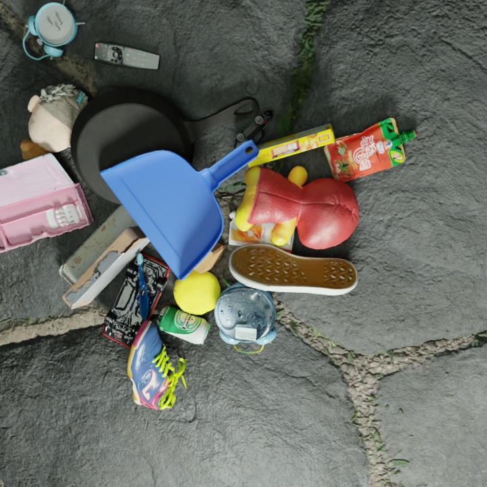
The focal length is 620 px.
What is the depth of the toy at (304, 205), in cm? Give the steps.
Edge pixels: (244, 194), (358, 223)
True span: about 20.7 cm
Span in the image = sqrt((358 - 244)^2 + (223 - 194)^2) = 118 px
Depth = focal length * true span / span in the image = 620 * 20.7 / 118 = 108.8 cm
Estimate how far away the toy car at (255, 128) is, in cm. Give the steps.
Edge pixels: (234, 146), (272, 111)
True span: about 9.3 cm
Span in the image = sqrt((272 - 234)^2 + (146 - 111)^2) = 52 px
Depth = focal length * true span / span in the image = 620 * 9.3 / 52 = 110.9 cm
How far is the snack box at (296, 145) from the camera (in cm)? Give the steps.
Edge pixels: (248, 164), (335, 138)
True span: about 15.8 cm
Span in the image = sqrt((335 - 248)^2 + (164 - 138)^2) = 91 px
Depth = focal length * true span / span in the image = 620 * 15.8 / 91 = 107.6 cm
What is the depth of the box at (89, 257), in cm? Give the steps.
Edge pixels: (136, 223), (62, 297)
True span: about 20.5 cm
Span in the image = sqrt((136 - 62)^2 + (297 - 223)^2) = 105 px
Depth = focal length * true span / span in the image = 620 * 20.5 / 105 = 121.0 cm
